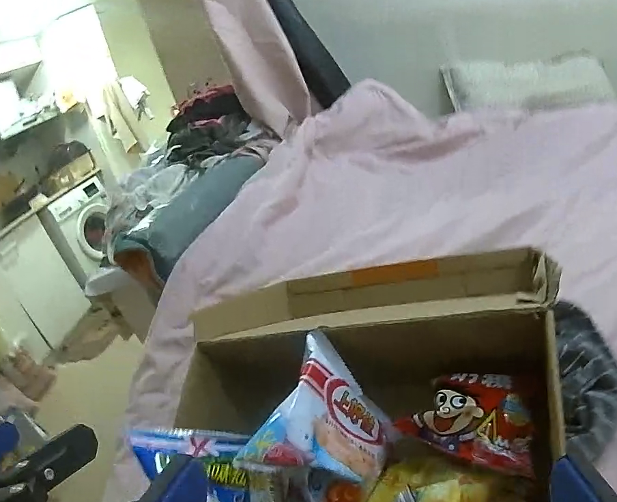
320mm: is the spot at (299, 246) farther than that from the camera?
Answer:
Yes.
What's the distance from my viewpoint to the red oval label?
Answer:
260mm.
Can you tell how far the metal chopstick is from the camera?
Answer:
Can't see any metal chopstick.
